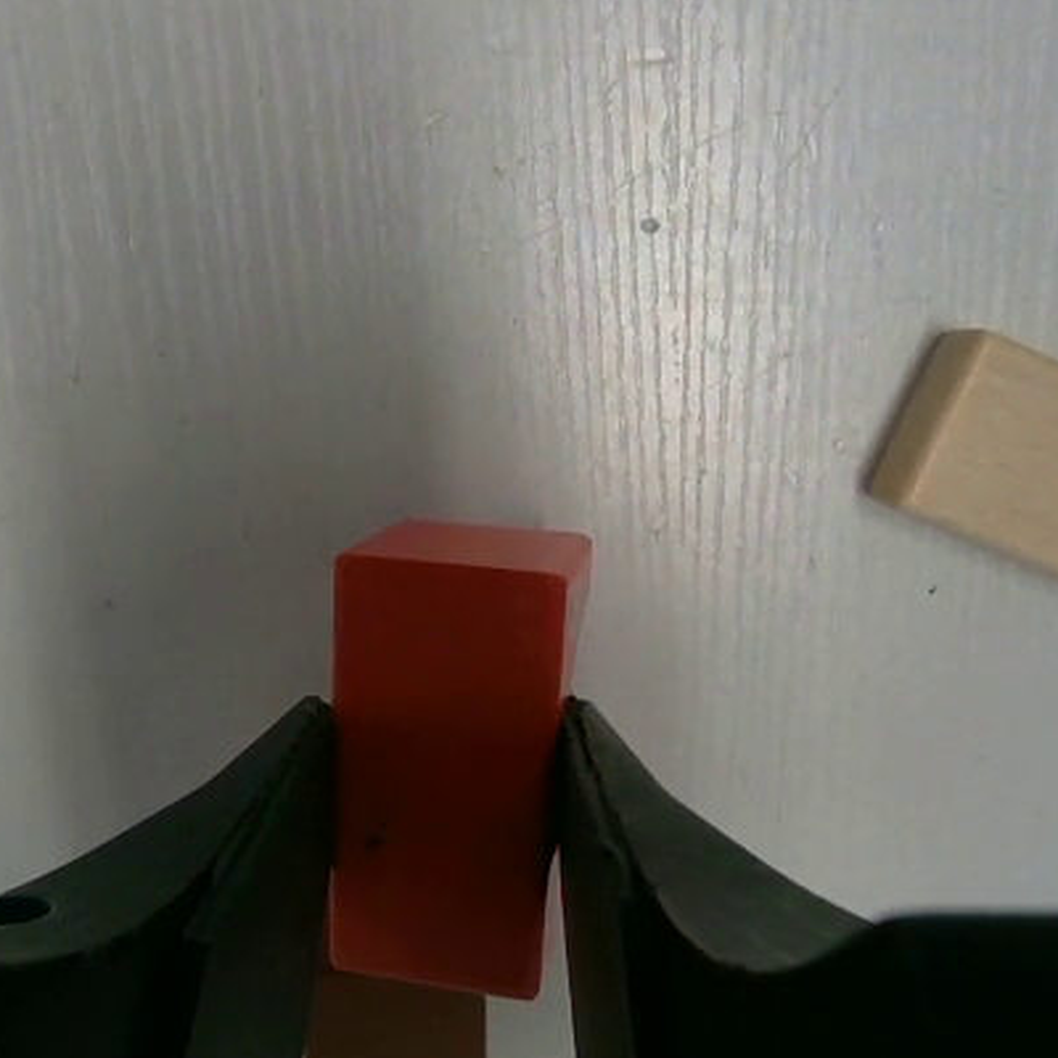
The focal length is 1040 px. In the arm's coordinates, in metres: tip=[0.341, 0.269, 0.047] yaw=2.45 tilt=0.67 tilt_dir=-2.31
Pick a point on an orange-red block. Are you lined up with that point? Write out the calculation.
Orange-red block: pixel (453, 614)
Where the gripper would land if lowered straight down: (448, 720)
Error right in the image ≈ 0.000 m
Error up in the image ≈ 0.020 m
Image right, in the arm's axes = (cos(yaw), sin(yaw)) = (cos(2.45), sin(2.45)) = (-0.770, 0.638)
Image up, in the arm's axes = (-sin(yaw), cos(yaw)) = (-0.638, -0.770)
Move = error right * image right + error up * image up = 0.000 * (-0.770, 0.638) + 0.020 * (-0.638, -0.770) = (-0.013, -0.015) m
Target = tip + move = (0.341, 0.269) + (-0.013, -0.015) = (0.328, 0.254) m
Distance to move = sqrt((-0.013)^2 + (-0.015)^2) = 0.01985 m
Lined up (within 0.02 m)? 0.01985 < 0.02, so yes
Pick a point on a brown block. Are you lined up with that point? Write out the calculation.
Brown block: pixel (1024, 456)
Where the gripper would land if lowered straight down: (448, 720)
Error right in the image ≈ 0.089 m
Error up in the image ≈ 0.038 m
Image right, in the arm's axes = (cos(yaw), sin(yaw)) = (cos(2.45), sin(2.45)) = (-0.770, 0.638)
Image up, in the arm's axes = (-sin(yaw), cos(yaw)) = (-0.638, -0.770)
Move = error right * image right + error up * image up = 0.089 * (-0.770, 0.638) + 0.038 * (-0.638, -0.770) = (-0.093, 0.028) m
Target = tip + move = (0.341, 0.269) + (-0.093, 0.028) = (0.248, 0.297) m
Distance to move = sqrt((-0.093)^2 + 0.028^2) = 0.097 m
Lined up (within 0.02 m)? 0.097 >= 0.02, so no
